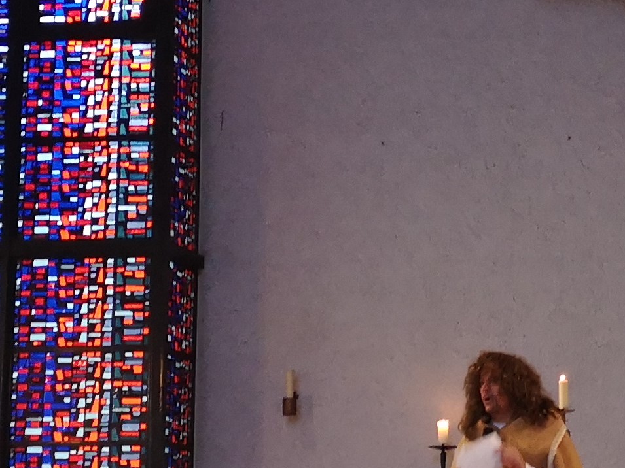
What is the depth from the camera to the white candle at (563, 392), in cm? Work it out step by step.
Opposite edges: (563, 373), (563, 410)
Physical span across the line of sight: about 19.8 cm
Apparent span = 410 - 373 = 37 px
Focal length: about 1440 px
Distance from the camera = focal length * physical span / apparent span = 1440 * 19.8 / 37 = 770.6 cm
